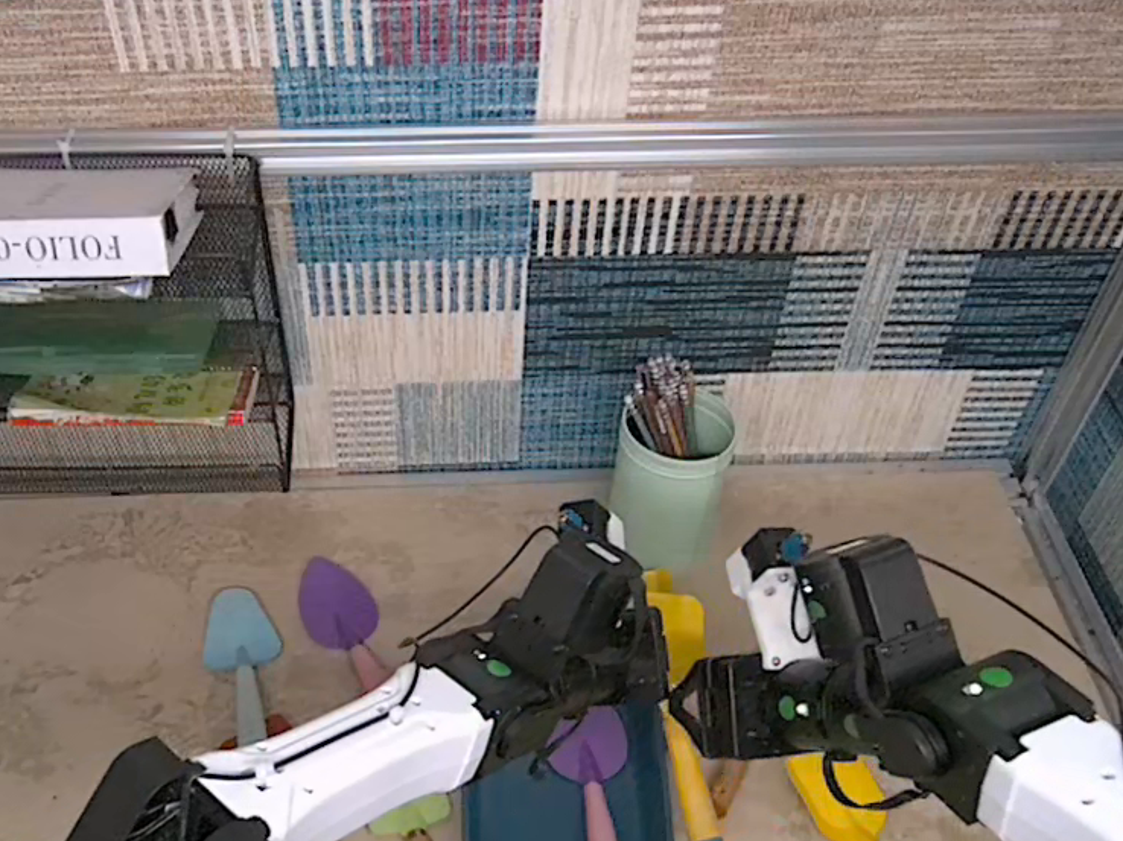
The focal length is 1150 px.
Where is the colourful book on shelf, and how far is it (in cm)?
(201, 397), 102.6 cm
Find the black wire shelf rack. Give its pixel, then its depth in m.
(178, 390), 1.033 m
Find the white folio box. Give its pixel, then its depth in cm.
(102, 221), 79.9 cm
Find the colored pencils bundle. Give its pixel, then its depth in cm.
(662, 397), 105.2 cm
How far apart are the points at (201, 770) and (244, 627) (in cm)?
55.4
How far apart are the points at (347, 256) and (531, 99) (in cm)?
22.3
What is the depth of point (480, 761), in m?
0.662
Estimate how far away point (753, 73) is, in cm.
93.5
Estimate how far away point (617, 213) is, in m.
1.037
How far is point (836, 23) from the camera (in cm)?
90.2
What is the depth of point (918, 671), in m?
0.632
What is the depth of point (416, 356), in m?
1.153
